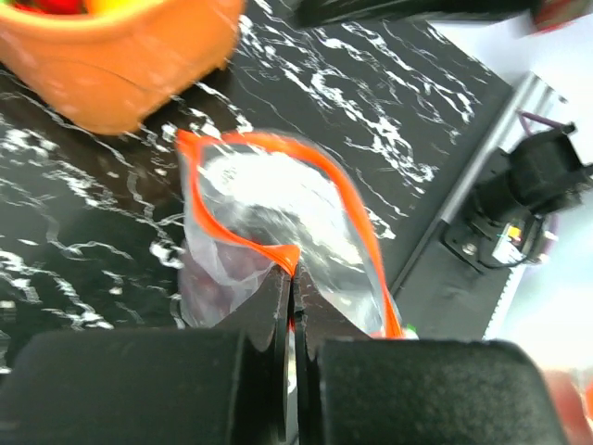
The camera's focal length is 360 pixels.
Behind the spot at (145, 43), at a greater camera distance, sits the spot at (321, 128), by 6.9 inches.
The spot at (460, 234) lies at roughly 18.5 inches from the camera.
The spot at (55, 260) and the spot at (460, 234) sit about 18.3 inches from each other.
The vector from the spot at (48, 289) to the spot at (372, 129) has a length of 16.7 inches.
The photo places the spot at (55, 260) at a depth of 13.6 inches.
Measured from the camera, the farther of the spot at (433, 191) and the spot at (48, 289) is the spot at (433, 191).
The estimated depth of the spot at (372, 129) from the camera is 19.7 inches.
